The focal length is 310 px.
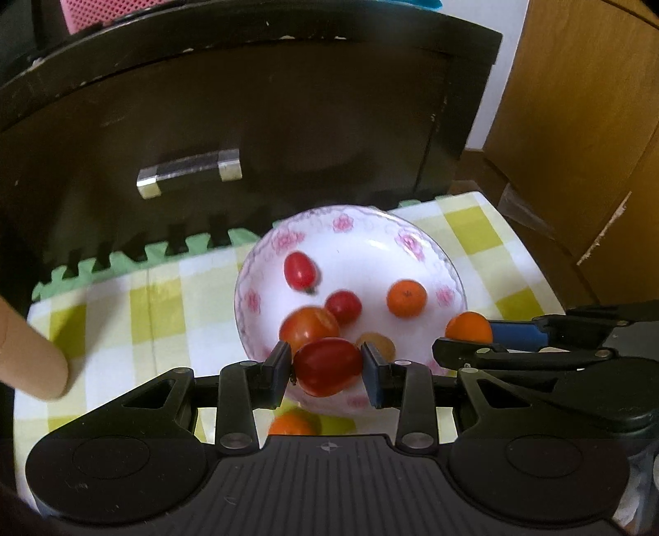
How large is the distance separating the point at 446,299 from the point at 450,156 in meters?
0.161

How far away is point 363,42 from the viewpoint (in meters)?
0.183

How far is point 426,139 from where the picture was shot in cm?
27.5

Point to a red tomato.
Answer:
(327, 366)

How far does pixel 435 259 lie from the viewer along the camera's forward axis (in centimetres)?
26.1

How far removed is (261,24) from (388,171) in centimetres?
19.2

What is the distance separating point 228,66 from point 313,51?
0.063 meters

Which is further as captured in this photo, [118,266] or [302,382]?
[118,266]

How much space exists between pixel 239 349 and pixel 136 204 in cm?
16.7

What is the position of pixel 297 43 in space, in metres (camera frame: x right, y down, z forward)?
(-0.022, -0.169, 0.175)

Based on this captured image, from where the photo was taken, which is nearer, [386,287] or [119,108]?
[119,108]

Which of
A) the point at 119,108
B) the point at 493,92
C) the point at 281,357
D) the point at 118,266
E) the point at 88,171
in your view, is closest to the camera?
the point at 281,357

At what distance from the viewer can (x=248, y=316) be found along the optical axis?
229 mm

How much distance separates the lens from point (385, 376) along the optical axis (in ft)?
0.358

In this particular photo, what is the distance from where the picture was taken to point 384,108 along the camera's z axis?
238mm

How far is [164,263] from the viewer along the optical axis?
278 millimetres

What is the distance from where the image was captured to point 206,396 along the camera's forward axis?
0.091 m

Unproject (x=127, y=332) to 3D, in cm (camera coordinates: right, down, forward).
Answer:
(-18.5, 5.0, 23.6)
